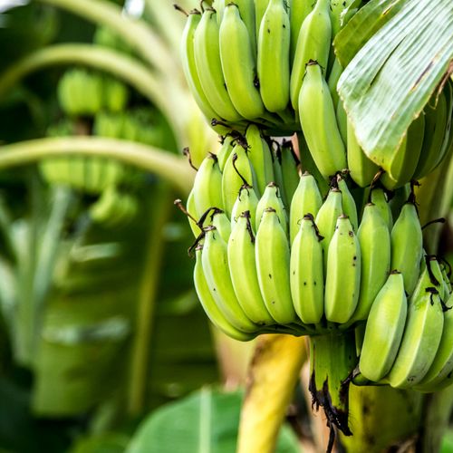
Prompt: how wide would u say the unripe banana near <419, 335> is
Response: About 0.04 m.

Prompt: The unripe banana near <419, 335> — real length?
Response: About 0.13 m.

